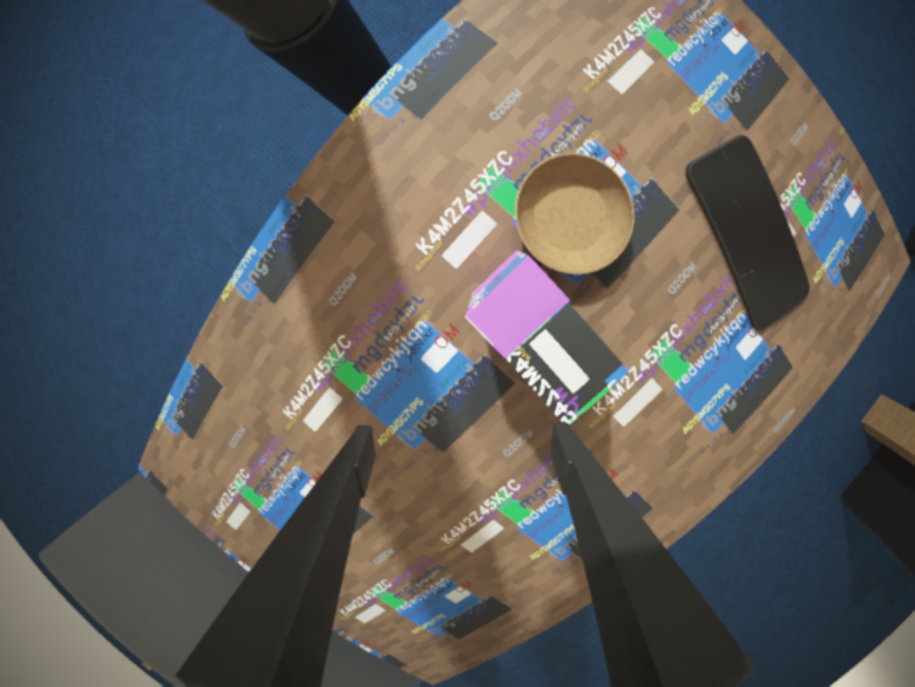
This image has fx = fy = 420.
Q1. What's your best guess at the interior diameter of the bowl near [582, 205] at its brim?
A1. Approx. 0.08 meters.

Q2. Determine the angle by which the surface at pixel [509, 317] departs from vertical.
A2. Approx. 90 deg.

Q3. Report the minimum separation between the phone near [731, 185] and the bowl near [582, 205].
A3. Approx. 0.06 meters.

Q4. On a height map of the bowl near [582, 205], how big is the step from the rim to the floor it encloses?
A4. Approx. 0.02 meters.

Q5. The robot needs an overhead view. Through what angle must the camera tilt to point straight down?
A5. Approx. 15 deg.

